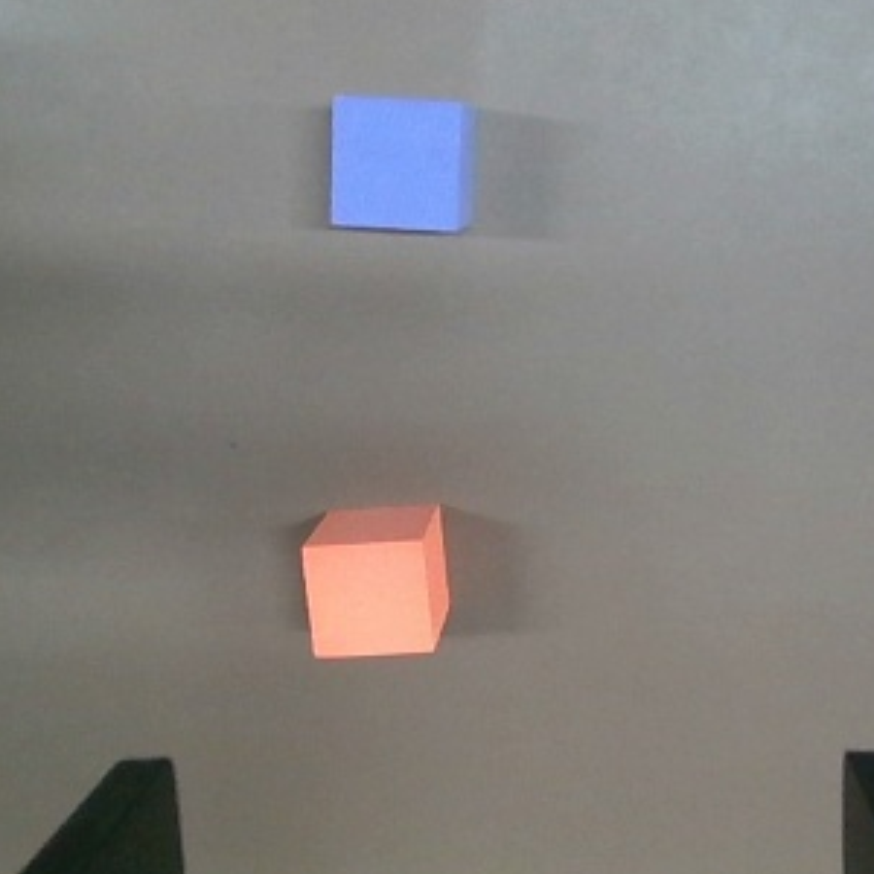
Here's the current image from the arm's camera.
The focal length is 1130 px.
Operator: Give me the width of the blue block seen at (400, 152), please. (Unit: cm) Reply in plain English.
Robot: A grasp on the blue block seen at (400, 152) requires a jaw opening of about 6 cm.
